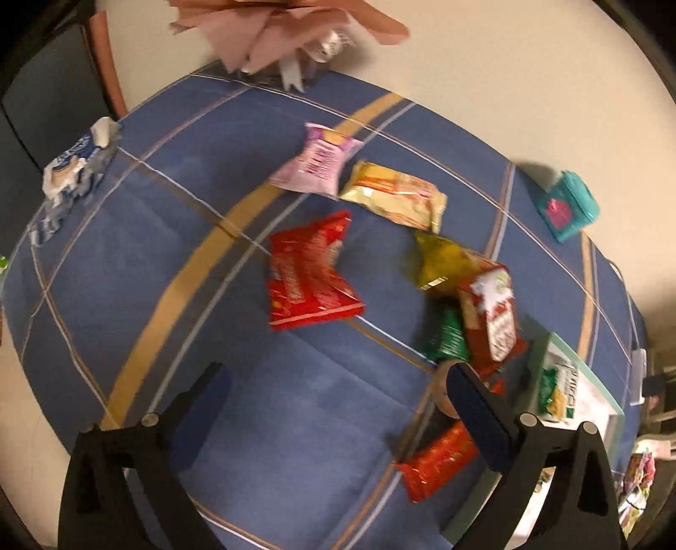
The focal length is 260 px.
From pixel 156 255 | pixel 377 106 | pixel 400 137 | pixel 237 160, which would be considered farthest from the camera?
pixel 377 106

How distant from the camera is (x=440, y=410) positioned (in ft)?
0.608

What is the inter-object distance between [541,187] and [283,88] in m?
0.475

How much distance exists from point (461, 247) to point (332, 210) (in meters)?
0.123

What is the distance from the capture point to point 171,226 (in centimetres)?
21.3

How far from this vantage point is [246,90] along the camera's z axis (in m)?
0.312

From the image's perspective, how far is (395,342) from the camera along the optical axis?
0.204 m

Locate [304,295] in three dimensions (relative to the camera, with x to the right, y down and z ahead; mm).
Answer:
(-22, 3, 175)

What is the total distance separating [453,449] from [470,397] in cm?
12.2

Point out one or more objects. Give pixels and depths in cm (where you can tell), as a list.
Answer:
- tray (613,406)
- teal box (568,205)
- red packet (311,271): 17.2 cm

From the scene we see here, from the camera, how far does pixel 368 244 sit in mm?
233

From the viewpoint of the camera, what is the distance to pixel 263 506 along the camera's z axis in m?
0.143

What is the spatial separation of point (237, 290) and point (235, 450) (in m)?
0.129

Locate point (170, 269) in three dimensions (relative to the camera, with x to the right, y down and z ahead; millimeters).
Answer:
(-150, -19, 199)

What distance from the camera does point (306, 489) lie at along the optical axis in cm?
15.4

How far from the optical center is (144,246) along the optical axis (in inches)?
7.98

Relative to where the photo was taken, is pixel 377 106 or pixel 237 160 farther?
pixel 377 106

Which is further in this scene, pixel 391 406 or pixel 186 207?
pixel 186 207
